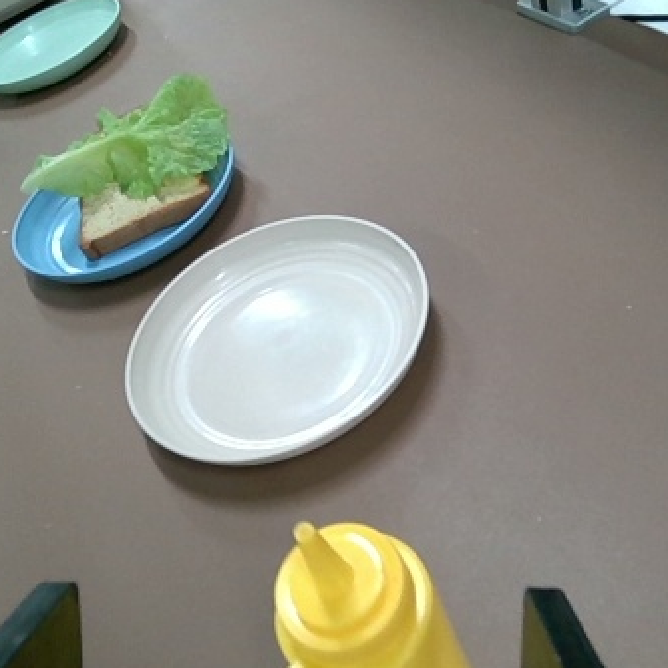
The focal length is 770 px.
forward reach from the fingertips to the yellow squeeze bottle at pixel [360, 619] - 3.8 centimetres.
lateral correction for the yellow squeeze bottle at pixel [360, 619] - Right.
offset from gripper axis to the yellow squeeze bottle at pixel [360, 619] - Right by 1.2 centimetres / down by 2.3 centimetres.
